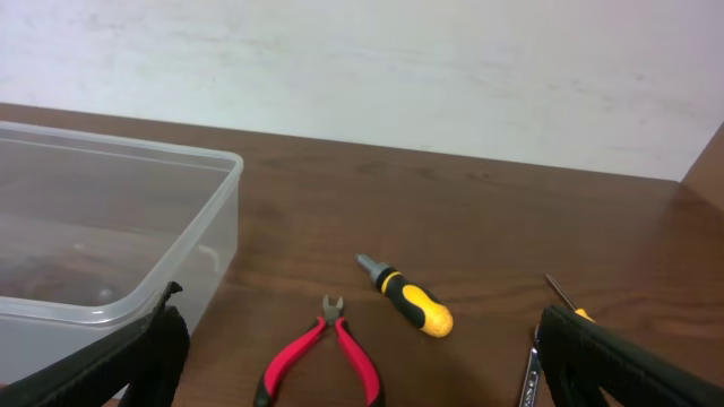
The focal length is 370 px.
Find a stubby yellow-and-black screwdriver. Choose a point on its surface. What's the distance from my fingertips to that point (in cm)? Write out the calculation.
Where the fingertips would meet: at (358, 336), depth: about 9.5 cm
Stubby yellow-and-black screwdriver: at (410, 300), depth: about 30.0 cm
Ahead = object depth - fingertip depth = 30.0 - 9.5 = 20.5 cm
Right of the fingertips: about 4.2 cm
Down from the fingertips: about 4.6 cm
Distance = sqrt(ahead^2 + right^2 + down^2) = sqrt(20.5^2 + 4.2^2 + 4.6^2) = 21.4 cm
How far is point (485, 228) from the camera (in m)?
0.45
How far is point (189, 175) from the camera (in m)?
0.31
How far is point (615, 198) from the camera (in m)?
0.56
